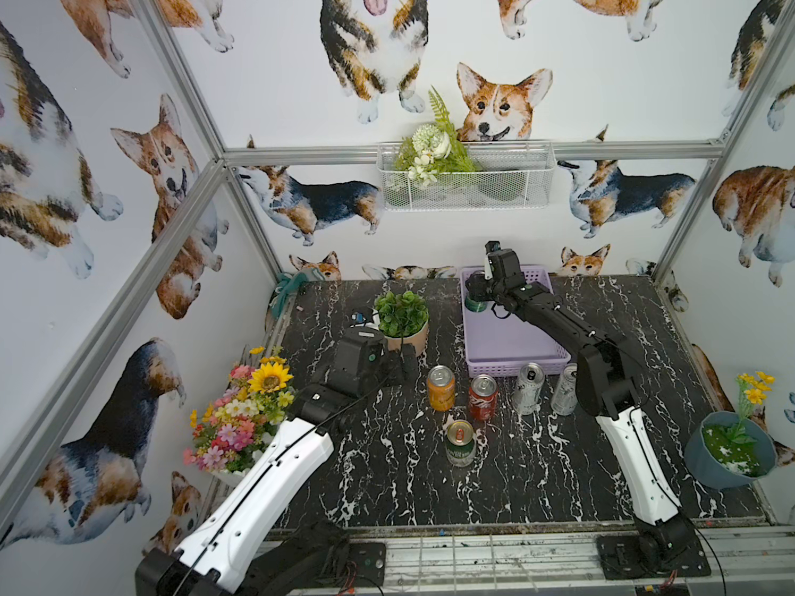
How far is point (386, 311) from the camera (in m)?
0.964
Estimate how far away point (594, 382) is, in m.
0.653
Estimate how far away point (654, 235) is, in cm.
116.3
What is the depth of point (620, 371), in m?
0.689
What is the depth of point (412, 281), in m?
1.245
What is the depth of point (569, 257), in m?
1.230
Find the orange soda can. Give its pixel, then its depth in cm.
(441, 381), 89.3 cm
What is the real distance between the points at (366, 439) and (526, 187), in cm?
68.0
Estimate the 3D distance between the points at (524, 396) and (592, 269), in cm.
57.8
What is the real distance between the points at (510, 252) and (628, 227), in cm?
48.4
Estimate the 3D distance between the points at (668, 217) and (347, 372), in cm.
100.5
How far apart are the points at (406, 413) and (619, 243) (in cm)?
79.5
